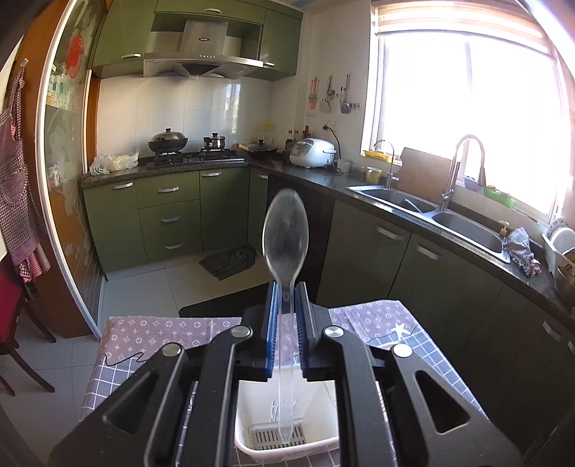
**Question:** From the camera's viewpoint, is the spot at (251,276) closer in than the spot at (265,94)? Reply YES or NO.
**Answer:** YES

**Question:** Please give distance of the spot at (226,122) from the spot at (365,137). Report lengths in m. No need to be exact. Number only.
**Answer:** 1.3

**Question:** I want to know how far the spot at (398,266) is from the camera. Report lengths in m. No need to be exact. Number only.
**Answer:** 0.8

